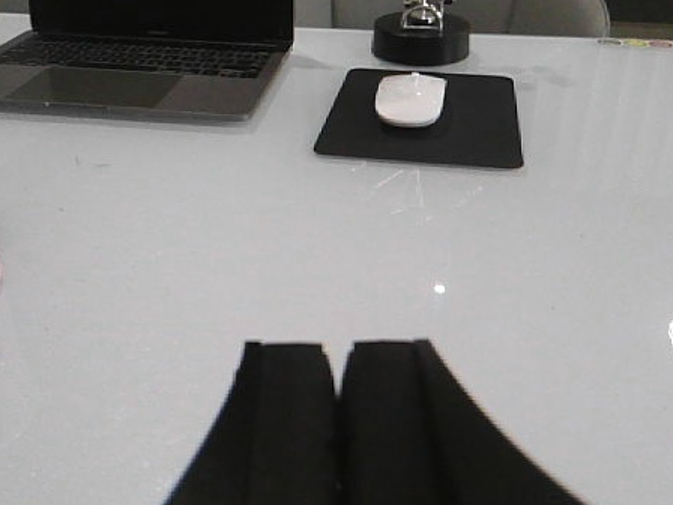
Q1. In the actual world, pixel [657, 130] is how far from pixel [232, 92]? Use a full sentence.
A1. Pixel [232, 92] lies at a distance from pixel [657, 130] of about 37.1 centimeters.

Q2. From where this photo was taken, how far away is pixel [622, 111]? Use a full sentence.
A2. Pixel [622, 111] lies at roughly 66.1 centimeters from the camera.

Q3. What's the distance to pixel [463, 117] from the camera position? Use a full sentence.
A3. The camera's distance to pixel [463, 117] comes out to 64.0 centimeters.

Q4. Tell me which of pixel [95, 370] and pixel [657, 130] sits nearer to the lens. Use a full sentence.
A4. In this photo, of pixel [95, 370] and pixel [657, 130], the one closer to the camera is pixel [95, 370].

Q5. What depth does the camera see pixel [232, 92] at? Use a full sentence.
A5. Looking through the camera, pixel [232, 92] is about 66.6 centimeters away.

